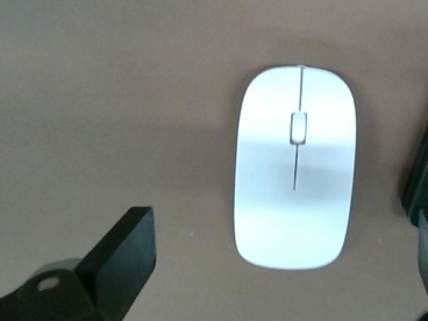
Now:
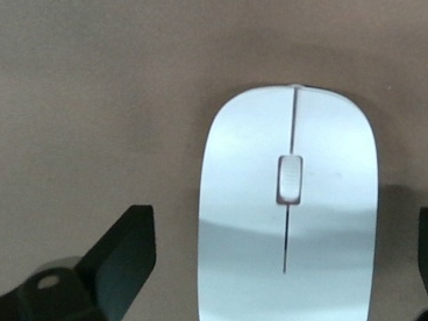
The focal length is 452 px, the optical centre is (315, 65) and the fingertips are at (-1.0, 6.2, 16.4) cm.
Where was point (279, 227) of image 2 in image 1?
[291, 159]
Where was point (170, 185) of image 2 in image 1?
[210, 135]
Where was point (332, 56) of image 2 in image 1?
[325, 45]
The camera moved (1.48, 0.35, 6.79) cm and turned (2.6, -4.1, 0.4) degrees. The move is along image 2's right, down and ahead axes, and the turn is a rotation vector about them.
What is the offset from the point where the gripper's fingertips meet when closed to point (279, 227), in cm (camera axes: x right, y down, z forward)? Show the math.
Match in image 1: (291, 159)
Lens distortion: small
With the camera's turn undone = (291, 159) rotated by (-2.6, 4.1, -0.4) degrees = (324, 181)
Parallax in y = 181 - 227 = -46 px
Pixels from centre = 181 - 65 = 116 px
Depth = (focal length * move down - pixels from centre * move ahead) / parallax = (452 * 0.35 - 116 * 6.79) / (-46) = (158.2 - 787.64) / (-46) = -629.44 / (-46) = 13.7 cm
Right of the camera = (x - centre x) * depth / focal length = (279 - 315) * 13.7 / 452 = -1.1 cm
Down from the camera = (y - centre y) * depth / focal length = (227 - 65) * 13.7 / 452 = 4.9 cm
Offset = (right, down, depth) - fingertips = (-1.1, 4.9, 13.7) - (-1.0, 6.2, 16.4) = (-0.1, -1.3, -2.7) cm
Between the fingers? maybe
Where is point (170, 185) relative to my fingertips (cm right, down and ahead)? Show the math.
Match in image 1: (210, 135)
Lens distortion: small
With the camera's turn undone = (210, 135) rotated by (-2.6, 4.1, -0.4) degrees = (243, 156)
Parallax in x = 243 - 170 = 73 px
Pixels from centre = 243 - 315 = -72 px
Depth = (focal length * move right - pixels from centre * move ahead) / parallax = (452 * 1.48 - (-72) * 6.79) / 73 = (668.96 - (-488.88)) / 73 = 1157.84 / 73 = 15.9 cm
Right of the camera = (x - centre x) * depth / focal length = (170 - 315) * 15.9 / 452 = -5.1 cm
Down from the camera = (y - centre y) * depth / focal length = (185 - 65) * 15.9 / 452 = 4.2 cm
Offset = (right, down, depth) - fingertips = (-5.1, 4.2, 15.9) - (-1.0, 6.2, 16.4) = (-4.1, -2.0, -0.5) cm
Between the fingers? no
